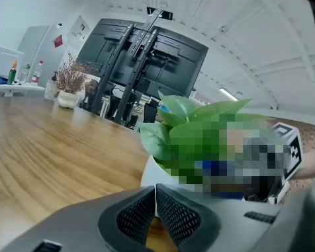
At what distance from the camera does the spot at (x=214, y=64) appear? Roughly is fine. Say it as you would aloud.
two hundred sixty-two centimetres

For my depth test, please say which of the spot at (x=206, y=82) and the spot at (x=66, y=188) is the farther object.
the spot at (x=206, y=82)

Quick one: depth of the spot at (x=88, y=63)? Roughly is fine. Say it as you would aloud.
seventy-seven centimetres

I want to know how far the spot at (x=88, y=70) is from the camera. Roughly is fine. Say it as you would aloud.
forty-two centimetres

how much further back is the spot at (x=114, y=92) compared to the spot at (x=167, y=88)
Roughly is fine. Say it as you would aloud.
eighty-three centimetres

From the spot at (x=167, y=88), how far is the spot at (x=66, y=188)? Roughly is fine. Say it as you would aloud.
eighty-three centimetres

